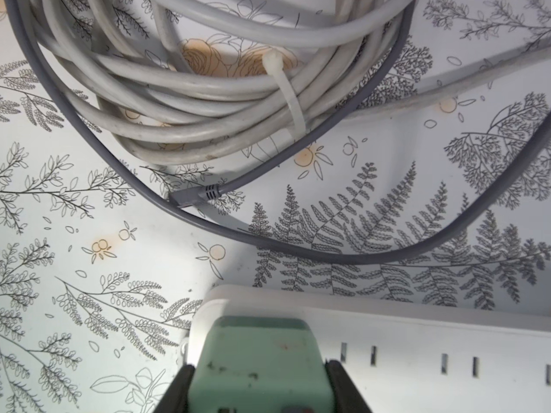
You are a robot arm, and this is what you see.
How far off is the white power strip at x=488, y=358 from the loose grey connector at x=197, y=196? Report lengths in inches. 5.8 inches
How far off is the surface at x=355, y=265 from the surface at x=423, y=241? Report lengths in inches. 1.5 inches
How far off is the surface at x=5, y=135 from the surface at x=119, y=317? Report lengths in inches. 4.6 inches
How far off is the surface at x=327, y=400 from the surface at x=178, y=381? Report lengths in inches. 1.6 inches
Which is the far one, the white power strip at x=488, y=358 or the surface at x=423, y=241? the surface at x=423, y=241
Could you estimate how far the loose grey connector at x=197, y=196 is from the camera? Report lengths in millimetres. 154 millimetres
